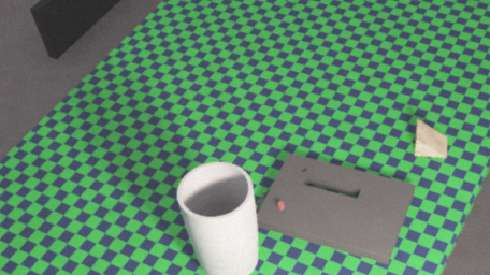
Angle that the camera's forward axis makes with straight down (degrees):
45
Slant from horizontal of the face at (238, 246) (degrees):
88
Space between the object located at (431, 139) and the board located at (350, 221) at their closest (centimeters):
7.6
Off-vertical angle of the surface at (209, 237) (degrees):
1
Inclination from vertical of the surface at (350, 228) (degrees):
90
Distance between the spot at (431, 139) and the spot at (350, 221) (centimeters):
21.5
